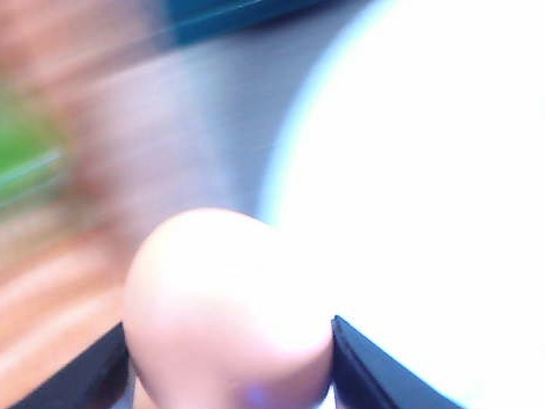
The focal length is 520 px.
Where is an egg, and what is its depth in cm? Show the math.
Pixel: (227, 322)
Endpoints: (135, 369), (316, 294)
Span in pixels = √((316 − 135)² + (369 − 294)²) = 196 px
Physical span ≈ 3.9 cm
Distance = focal length × physical span / span in pixels = 520 × 3.9 / 196 = 10.3 cm
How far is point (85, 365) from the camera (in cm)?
9.9
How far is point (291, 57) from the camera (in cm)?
28.9
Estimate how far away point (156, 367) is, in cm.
10.0
